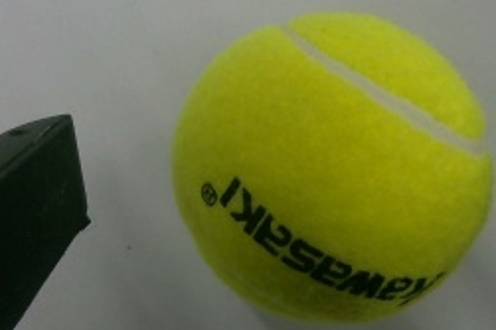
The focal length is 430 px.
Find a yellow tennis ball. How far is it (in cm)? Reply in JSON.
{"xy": [330, 166], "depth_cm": 6.5}
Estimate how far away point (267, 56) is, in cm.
7.5
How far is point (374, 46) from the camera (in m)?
0.074
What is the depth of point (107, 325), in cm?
13.1
